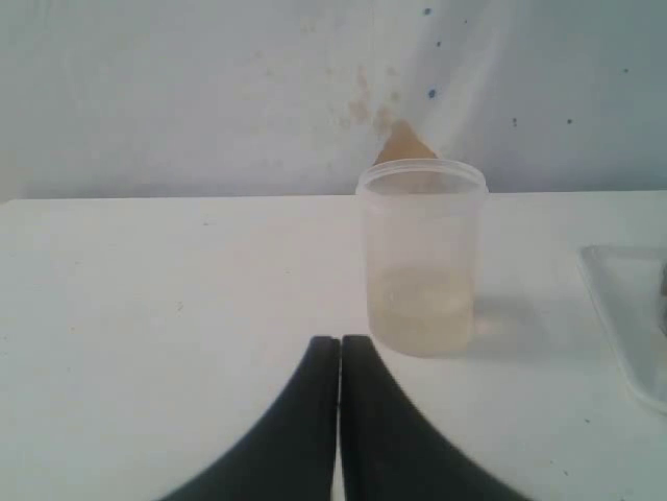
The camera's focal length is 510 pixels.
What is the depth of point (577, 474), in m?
0.307
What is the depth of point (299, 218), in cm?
67.7
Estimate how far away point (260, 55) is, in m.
0.710
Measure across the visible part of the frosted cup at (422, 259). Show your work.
Real span ≈ 15.9 cm
Edges: (422, 160), (422, 355)
Span in pixels = 355 − 160 = 195 px
